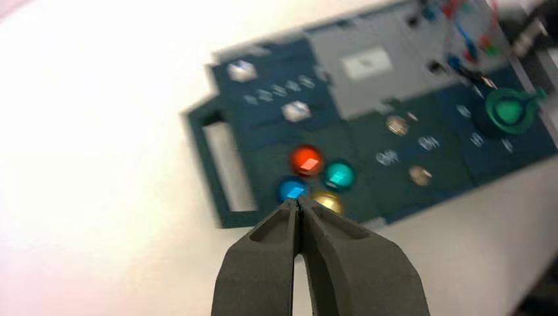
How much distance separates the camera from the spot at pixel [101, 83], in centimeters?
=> 36.8 cm
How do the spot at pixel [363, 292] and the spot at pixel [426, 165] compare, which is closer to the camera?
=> the spot at pixel [363, 292]
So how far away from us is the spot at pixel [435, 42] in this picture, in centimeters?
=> 30.5 cm
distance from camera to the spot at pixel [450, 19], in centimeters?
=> 31.2 cm
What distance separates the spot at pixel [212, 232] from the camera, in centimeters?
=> 33.7 cm
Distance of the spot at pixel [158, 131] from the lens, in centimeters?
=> 36.0 cm
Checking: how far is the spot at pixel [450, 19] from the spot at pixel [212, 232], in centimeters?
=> 36.2 cm
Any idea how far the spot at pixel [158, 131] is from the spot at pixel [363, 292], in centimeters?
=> 34.5 cm
